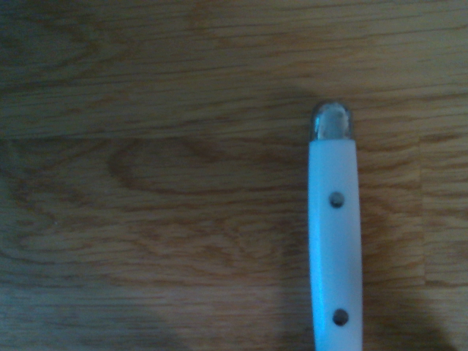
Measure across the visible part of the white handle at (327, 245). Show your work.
Physical span: about 1.5 cm
Edge pixels: (309, 246), (361, 244)
Apparent span = sqrt((361 - 309)^2 + (246 - 244)^2) = 52 px
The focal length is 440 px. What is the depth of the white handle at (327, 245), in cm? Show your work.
Depth = focal length * physical span / apparent span = 440 * 1.5 / 52 = 12.7 cm
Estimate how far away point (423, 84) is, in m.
0.156
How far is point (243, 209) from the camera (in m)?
0.155
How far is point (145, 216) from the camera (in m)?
0.155
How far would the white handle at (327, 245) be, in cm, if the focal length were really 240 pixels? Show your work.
Depth = focal length * physical span / apparent span = 240 * 1.5 / 52 = 6.9 cm
